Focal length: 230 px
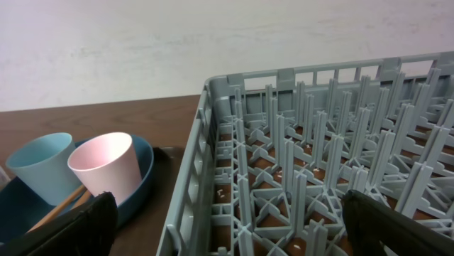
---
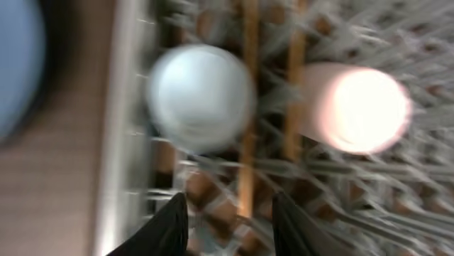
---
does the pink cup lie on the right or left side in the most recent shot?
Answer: Right.
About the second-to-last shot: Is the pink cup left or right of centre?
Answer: Left.
